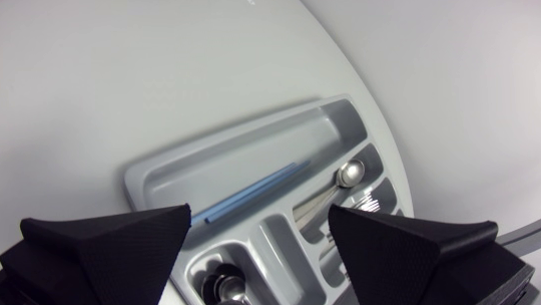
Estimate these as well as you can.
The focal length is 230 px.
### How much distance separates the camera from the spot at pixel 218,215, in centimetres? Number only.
21.7

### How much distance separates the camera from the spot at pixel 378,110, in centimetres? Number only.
59.4

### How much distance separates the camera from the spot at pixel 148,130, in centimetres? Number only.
21.0

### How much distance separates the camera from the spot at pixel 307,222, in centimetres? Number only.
28.1

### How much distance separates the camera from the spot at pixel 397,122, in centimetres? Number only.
61.0

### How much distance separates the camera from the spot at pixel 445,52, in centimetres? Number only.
42.7

